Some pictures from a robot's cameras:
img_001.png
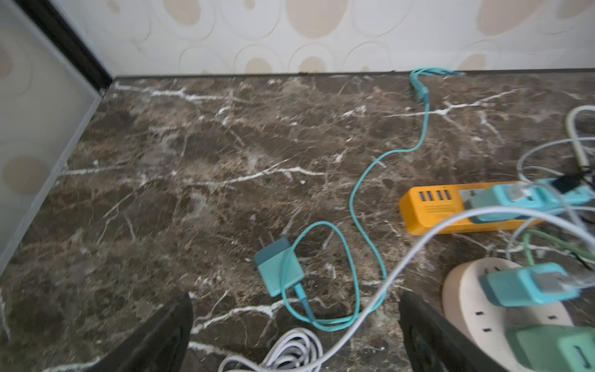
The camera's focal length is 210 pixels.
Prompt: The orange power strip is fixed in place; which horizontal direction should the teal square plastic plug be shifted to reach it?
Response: right

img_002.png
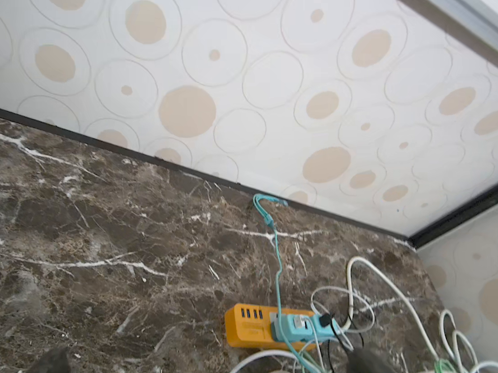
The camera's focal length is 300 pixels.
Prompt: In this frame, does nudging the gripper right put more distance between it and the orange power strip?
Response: no

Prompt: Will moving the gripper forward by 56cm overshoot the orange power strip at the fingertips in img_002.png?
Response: yes

